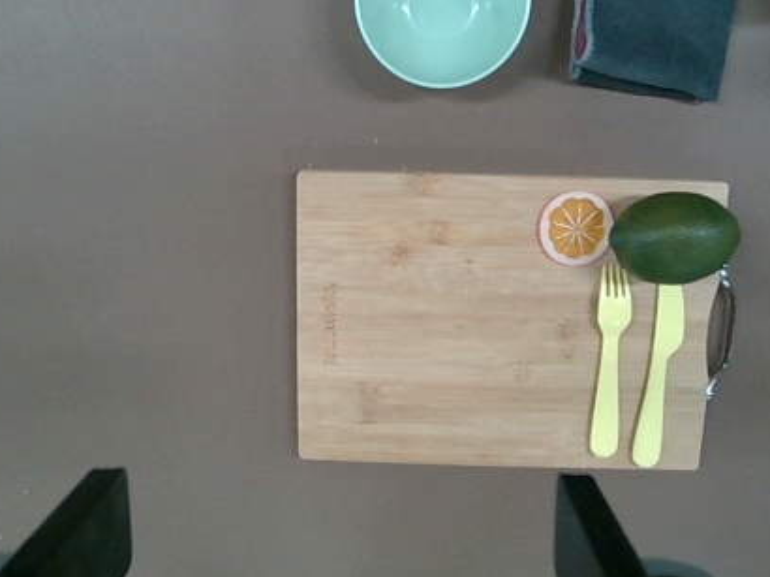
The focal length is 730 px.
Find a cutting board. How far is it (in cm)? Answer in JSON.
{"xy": [449, 344], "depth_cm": 57.8}
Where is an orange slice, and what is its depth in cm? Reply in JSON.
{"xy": [577, 218], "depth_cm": 55.2}
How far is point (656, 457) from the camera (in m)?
0.584
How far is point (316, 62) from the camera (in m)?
0.556
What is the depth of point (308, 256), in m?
0.568
